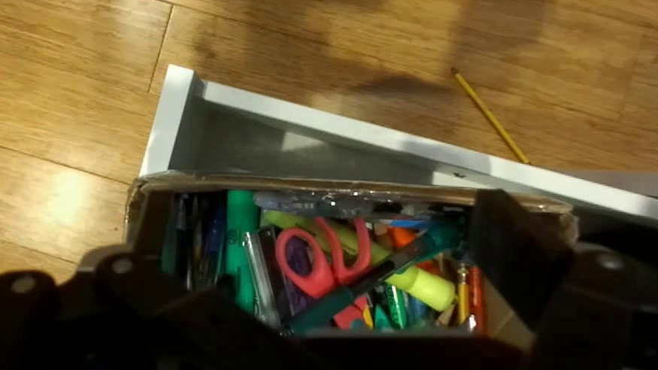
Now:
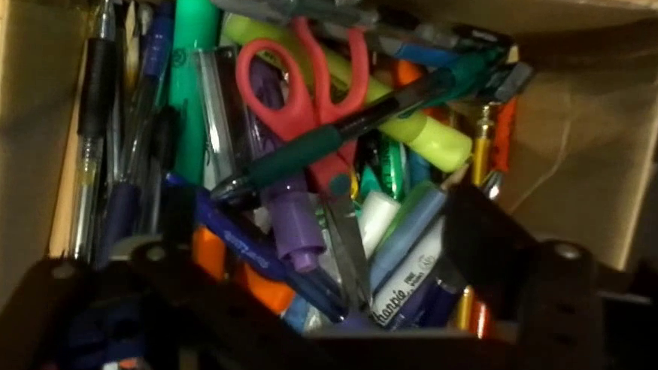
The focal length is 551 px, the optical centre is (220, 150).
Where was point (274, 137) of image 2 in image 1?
[306, 295]
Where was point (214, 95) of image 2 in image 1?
[259, 264]
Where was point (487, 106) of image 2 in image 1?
[461, 263]
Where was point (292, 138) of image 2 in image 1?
[319, 296]
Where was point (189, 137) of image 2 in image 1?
[243, 294]
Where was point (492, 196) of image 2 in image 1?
[473, 331]
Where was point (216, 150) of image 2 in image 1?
[263, 303]
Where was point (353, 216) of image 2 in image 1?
hidden
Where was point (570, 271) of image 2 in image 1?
on the gripper
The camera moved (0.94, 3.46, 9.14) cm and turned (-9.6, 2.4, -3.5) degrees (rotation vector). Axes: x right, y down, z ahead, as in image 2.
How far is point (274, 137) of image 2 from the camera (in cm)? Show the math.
Match in image 1: (306, 295)
Lens distortion: small
Corrected for the turn = (306, 295) rotated by (9.6, -2.4, 3.5) degrees = (274, 203)
Parallax in y = 203 - 137 = 66 px
Pixels from centre = 203 - 150 = 53 px
Depth = (focal length · move down - pixels from centre · move ahead) / parallax = (551 · 3.46 - 53 · 9.14) / 66 = (1906.46 - 484.42) / 66 = 1422.04 / 66 = 21.5 cm
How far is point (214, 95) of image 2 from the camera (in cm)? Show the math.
Match in image 1: (259, 264)
Lens distortion: small
Corrected for the turn = (259, 264) rotated by (9.6, -2.4, 3.5) degrees = (231, 171)
Parallax in y = 171 - 95 = 76 px
Pixels from centre = 171 - 150 = 21 px
Depth = (focal length · move down - pixels from centre · move ahead) / parallax = (551 · 3.46 - 21 · 9.14) / 76 = (1906.46 - 191.94) / 76 = 1714.52 / 76 = 22.6 cm
